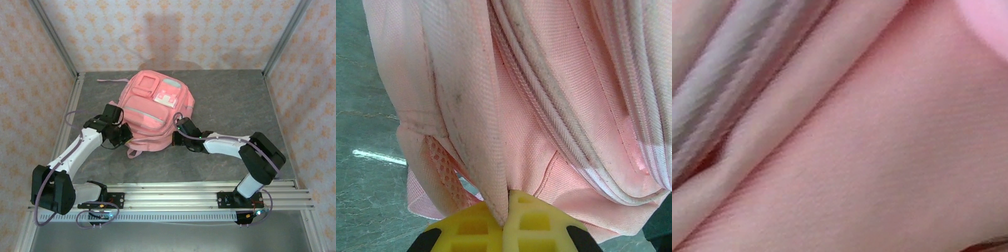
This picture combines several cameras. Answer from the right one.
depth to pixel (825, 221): 0.072 meters
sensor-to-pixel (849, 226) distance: 0.073 meters
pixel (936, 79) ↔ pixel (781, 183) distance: 0.027 meters
